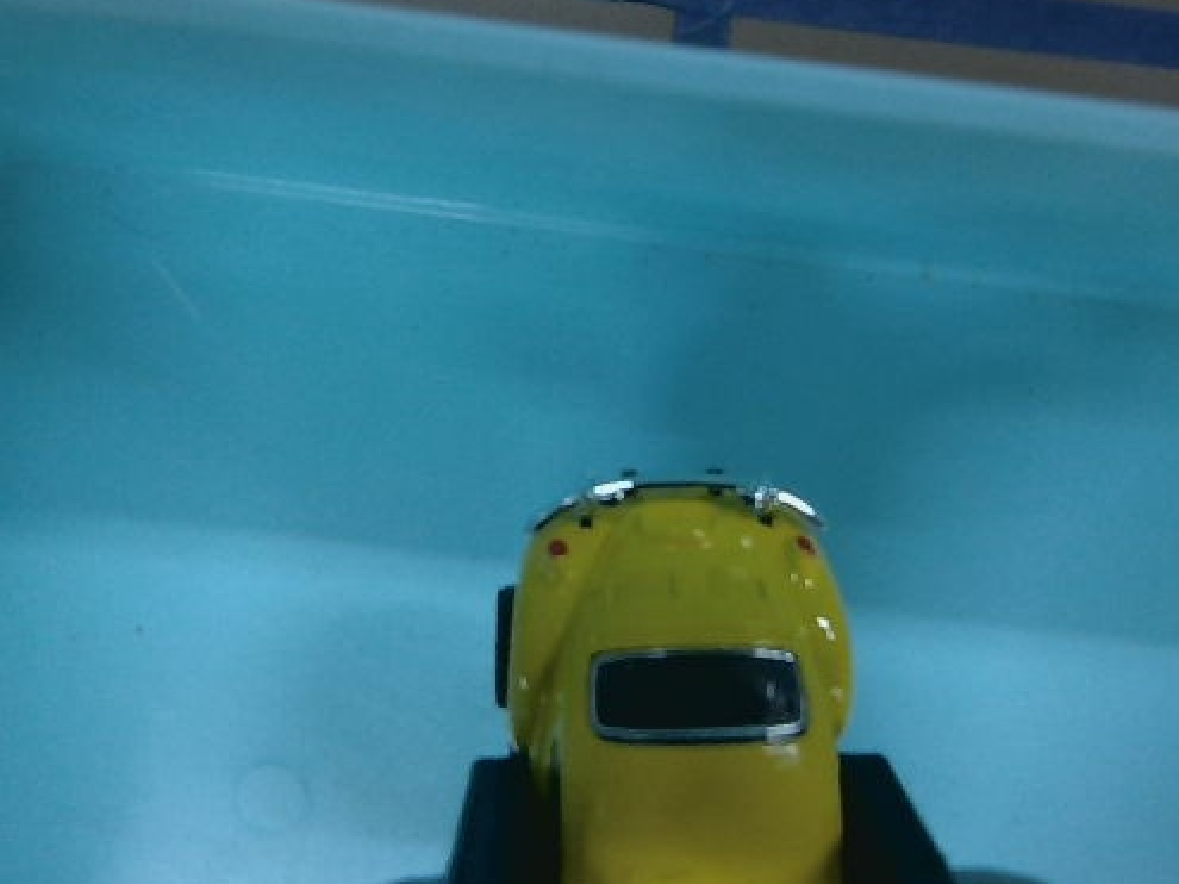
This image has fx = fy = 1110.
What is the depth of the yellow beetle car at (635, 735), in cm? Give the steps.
Actual size ≈ 4.3 cm
Edge pixels: (513, 735), (839, 735)
Size in the image = 839 − 513 = 326 px
Depth = focal length × actual size / size in the image = 1110 × 4.3 / 326 = 14.6 cm
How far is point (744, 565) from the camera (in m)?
0.146
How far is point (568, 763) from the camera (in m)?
0.137
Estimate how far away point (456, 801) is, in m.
0.210
